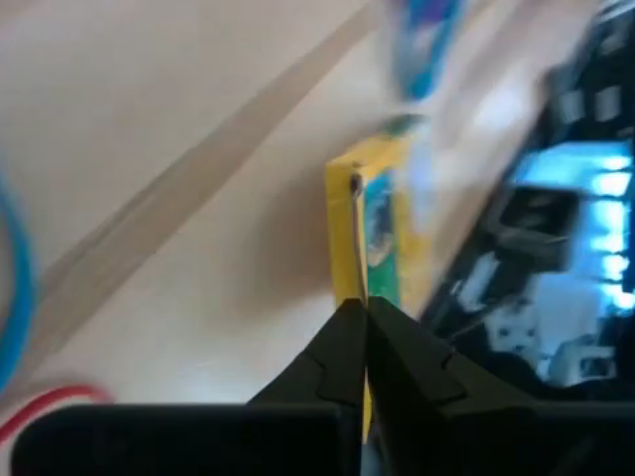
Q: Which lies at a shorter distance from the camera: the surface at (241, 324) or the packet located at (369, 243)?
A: packet located at (369, 243)
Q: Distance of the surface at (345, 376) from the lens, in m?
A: 0.07
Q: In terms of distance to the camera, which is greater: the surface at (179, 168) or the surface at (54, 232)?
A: surface at (179, 168)
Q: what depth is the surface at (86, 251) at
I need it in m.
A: 0.11
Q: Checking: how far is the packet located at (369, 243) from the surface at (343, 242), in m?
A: 0.01
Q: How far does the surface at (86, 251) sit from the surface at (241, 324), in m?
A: 0.06
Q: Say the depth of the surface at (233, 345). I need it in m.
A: 0.14
